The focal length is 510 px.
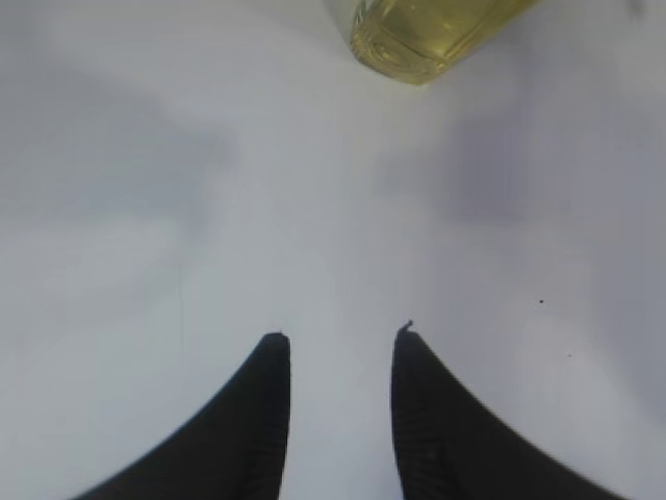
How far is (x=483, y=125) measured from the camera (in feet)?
1.050

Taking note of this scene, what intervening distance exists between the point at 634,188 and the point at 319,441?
0.851 feet

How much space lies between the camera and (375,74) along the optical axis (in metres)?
0.306

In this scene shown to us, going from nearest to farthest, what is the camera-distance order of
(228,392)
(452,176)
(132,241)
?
1. (228,392)
2. (132,241)
3. (452,176)

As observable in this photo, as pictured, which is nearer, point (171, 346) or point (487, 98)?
point (171, 346)

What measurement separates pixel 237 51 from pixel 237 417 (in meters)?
0.249

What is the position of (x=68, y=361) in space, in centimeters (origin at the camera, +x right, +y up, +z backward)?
(-14.0, -6.8, -27.4)

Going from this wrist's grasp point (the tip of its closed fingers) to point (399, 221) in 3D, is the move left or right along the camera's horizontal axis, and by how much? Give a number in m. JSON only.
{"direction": "right", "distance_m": 0.038}

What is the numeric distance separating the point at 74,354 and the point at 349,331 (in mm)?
150

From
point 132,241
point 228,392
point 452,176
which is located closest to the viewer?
point 228,392

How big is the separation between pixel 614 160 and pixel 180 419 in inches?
12.30

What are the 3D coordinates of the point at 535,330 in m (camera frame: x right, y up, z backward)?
(0.129, -0.062, -0.327)

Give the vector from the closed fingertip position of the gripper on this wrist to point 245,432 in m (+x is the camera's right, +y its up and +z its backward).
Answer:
(-0.016, 0.002, 0.043)

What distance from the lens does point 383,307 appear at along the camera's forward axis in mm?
307

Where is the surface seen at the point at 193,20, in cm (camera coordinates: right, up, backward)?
(-7.7, 11.7, -28.5)

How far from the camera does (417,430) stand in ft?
0.302

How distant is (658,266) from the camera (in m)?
0.345

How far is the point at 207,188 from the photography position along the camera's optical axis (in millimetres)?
287

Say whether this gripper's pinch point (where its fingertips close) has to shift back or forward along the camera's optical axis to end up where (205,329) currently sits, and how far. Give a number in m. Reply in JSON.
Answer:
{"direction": "forward", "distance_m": 0.167}

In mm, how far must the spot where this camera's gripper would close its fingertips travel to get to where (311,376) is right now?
186

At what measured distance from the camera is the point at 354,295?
0.997ft

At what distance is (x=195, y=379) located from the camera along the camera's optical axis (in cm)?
28.6

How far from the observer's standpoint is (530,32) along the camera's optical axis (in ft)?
1.072

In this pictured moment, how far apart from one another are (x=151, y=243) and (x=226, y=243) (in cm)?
4.0

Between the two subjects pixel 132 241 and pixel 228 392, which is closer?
pixel 228 392

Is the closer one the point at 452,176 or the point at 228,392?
the point at 228,392

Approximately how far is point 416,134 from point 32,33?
216 millimetres
